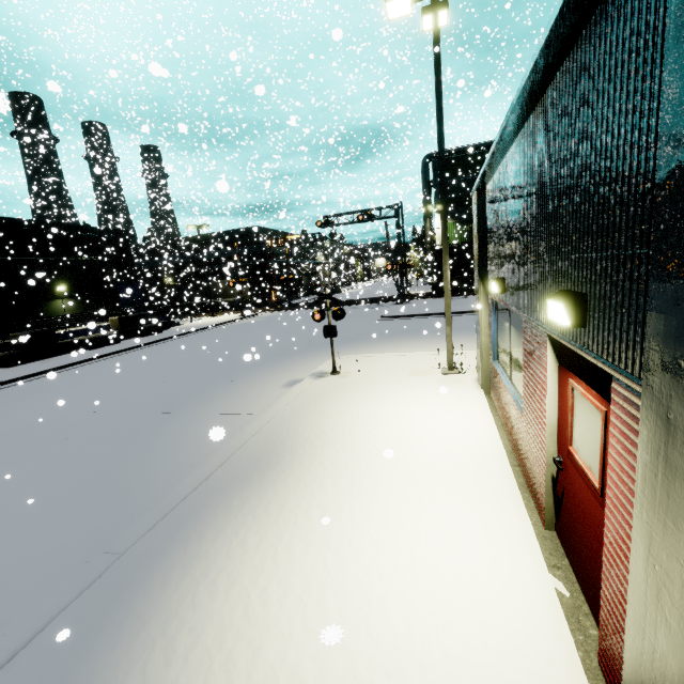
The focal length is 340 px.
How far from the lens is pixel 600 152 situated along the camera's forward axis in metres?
2.40

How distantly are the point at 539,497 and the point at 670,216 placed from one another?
4.17 metres

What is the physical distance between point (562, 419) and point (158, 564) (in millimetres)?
5040

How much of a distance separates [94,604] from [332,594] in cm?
262

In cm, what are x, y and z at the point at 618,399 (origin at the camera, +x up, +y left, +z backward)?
(-39, -187, -231)

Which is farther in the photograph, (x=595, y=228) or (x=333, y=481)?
(x=333, y=481)

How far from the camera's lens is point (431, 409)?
7.86 m

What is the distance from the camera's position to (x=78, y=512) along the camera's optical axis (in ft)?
19.2

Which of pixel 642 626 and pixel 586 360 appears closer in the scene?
pixel 642 626

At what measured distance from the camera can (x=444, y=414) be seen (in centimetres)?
756

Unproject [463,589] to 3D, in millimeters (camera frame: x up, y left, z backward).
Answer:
(-2507, -1229, -3465)

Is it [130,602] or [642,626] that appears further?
[130,602]

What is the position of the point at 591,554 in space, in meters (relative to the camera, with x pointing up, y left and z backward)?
(-1.96, -2.31, -3.16)

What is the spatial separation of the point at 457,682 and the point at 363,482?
110 inches

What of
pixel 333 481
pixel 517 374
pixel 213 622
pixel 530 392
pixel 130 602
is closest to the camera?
pixel 213 622

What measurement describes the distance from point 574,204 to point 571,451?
240 centimetres

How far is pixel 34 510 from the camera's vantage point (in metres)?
6.05

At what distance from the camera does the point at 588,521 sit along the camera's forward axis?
126 inches

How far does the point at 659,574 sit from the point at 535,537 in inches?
111

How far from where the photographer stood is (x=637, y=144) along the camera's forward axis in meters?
1.96

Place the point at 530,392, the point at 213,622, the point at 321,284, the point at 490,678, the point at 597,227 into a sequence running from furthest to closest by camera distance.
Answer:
the point at 321,284, the point at 530,392, the point at 213,622, the point at 490,678, the point at 597,227

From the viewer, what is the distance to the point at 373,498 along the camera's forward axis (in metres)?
4.99

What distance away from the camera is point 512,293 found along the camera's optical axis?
5.51 metres
